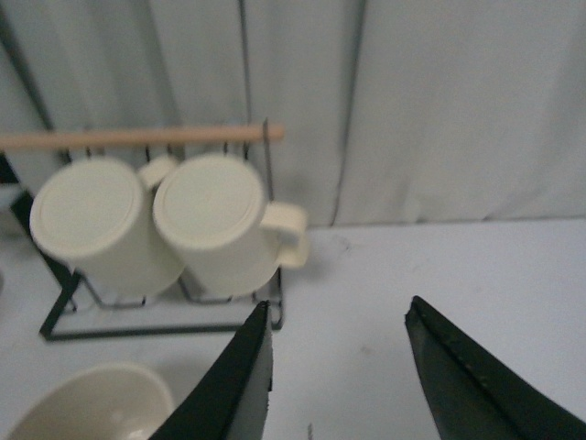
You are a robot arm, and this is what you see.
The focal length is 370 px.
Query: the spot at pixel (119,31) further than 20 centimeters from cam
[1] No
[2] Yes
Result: 2
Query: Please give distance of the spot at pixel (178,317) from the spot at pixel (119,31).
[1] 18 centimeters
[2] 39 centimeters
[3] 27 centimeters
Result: 3
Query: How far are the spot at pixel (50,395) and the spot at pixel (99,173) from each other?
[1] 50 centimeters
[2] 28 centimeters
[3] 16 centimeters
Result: 3
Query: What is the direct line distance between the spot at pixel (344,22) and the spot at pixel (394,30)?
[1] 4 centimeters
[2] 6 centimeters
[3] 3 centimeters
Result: 1
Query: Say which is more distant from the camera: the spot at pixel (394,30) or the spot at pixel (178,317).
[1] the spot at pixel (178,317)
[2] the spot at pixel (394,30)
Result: 1
